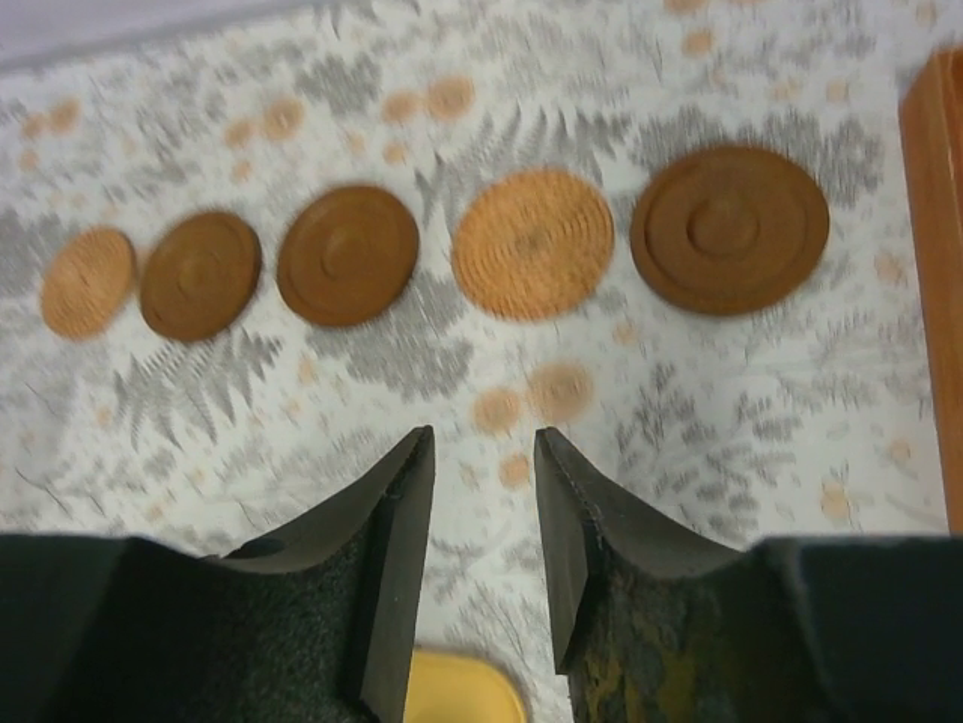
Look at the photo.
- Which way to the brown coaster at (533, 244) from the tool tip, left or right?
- Going by the photo, right.
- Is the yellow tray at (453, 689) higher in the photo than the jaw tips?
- No.
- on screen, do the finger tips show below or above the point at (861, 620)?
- The finger tips appear above the point at (861, 620) in the shot.
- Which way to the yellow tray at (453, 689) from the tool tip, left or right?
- Going by the photo, left.
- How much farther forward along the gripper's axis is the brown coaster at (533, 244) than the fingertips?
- I'd say 22.3 centimetres.
